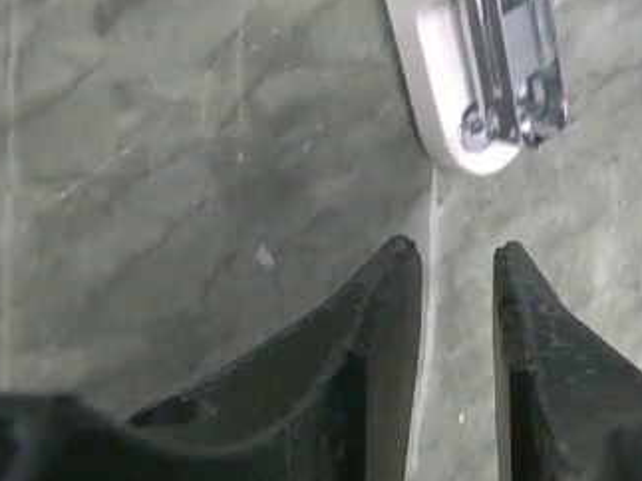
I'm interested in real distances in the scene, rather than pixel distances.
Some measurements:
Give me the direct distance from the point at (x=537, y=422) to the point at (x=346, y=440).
1.8 centimeters
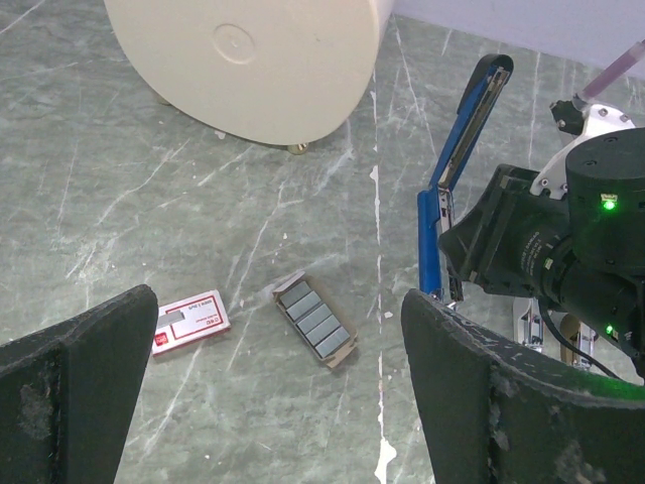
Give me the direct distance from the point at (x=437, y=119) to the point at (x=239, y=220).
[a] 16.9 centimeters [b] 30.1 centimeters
b
